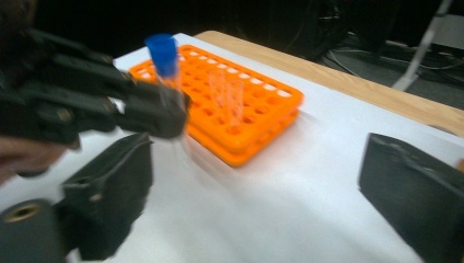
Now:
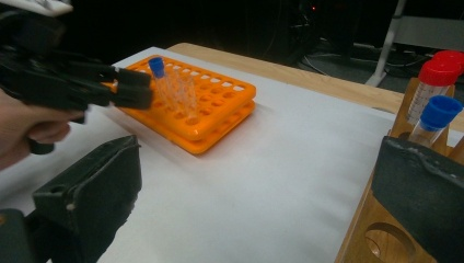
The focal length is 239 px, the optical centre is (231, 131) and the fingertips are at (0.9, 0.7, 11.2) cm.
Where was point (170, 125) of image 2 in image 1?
[206, 130]
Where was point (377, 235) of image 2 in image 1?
out of view
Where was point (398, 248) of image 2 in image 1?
out of view
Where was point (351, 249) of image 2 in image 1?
out of view
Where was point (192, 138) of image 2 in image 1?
[232, 149]
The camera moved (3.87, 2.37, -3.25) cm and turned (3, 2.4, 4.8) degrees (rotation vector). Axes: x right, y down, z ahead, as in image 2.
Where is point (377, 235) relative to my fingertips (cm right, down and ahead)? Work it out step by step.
Match in image 1: out of view, so can't triangulate
Depth by eye ~ 12.8 cm
Right of the camera = (x - centre x) * depth / focal length = (377 - 231) * 12.8 / 239 = 7.8 cm
Down from the camera = (y - centre y) * depth / focal length = (235 - 131) * 12.8 / 239 = 5.6 cm
From the fingertips = (right, down, depth) - fingertips = (7.8, 5.6, 12.8) - (0.9, 0.7, 11.2) = (6.9, 4.9, 1.6) cm
Between the fingers? no
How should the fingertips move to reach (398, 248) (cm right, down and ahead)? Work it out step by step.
Match in image 1: out of view, so can't triangulate
Depth by eye ~ 12.2 cm
Right of the camera ~ 8.7 cm
Down from the camera ~ 6.1 cm
From the fingertips = (right, down, depth) - fingertips = (8.7, 6.1, 12.2) - (0.9, 0.7, 11.2) = (7.8, 5.4, 1.0) cm
Between the fingers? no
